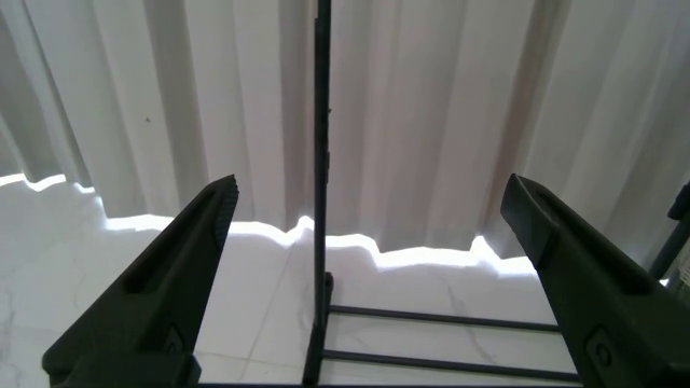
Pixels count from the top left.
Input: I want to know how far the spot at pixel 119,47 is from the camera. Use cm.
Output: 100.5 cm from the camera.
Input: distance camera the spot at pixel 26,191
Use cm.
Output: The spot at pixel 26,191 sits about 137.8 cm away.
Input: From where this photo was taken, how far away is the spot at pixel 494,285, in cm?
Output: The spot at pixel 494,285 sits about 108.1 cm away.
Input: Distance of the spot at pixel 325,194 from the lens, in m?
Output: Its depth is about 0.663 m.
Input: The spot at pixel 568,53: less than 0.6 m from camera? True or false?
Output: false
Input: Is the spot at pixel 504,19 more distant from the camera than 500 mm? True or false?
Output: true
